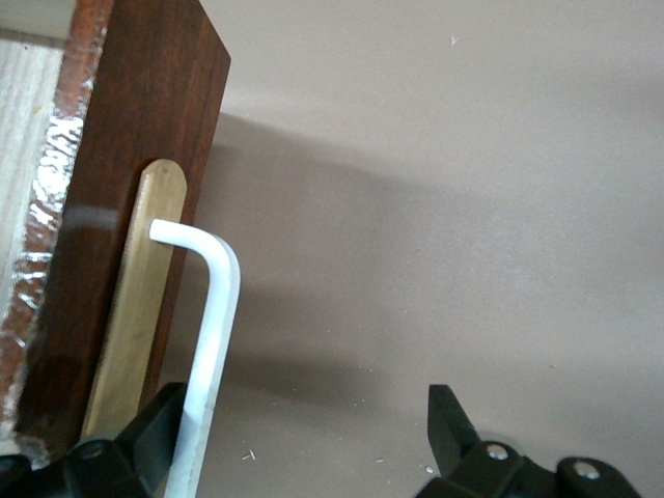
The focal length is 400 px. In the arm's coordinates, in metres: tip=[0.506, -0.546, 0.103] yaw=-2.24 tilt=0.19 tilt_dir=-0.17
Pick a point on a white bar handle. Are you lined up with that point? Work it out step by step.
White bar handle: pixel (220, 258)
Spot straight below the gripper: (336, 357)
Offset right in the image ≈ -0.022 m
Offset up in the image ≈ 0.059 m
Image right, in the arm's axes = (cos(yaw), sin(yaw)) = (cos(-2.24), sin(-2.24)) = (-0.620, -0.784)
Image up, in the arm's axes = (-sin(yaw), cos(yaw)) = (0.784, -0.620)
Move = offset right × image right + offset up × image up = -0.022 × (-0.620, -0.784) + 0.059 × (0.784, -0.620) = (0.060, -0.019) m
Goal = tip + move = (0.506, -0.546) + (0.060, -0.019) = (0.566, -0.565) m
Distance to move = √(0.060² + (-0.019)²) = 0.063 m
Lined up (within 0.02 m)? 0.063 ≥ 0.02, so no
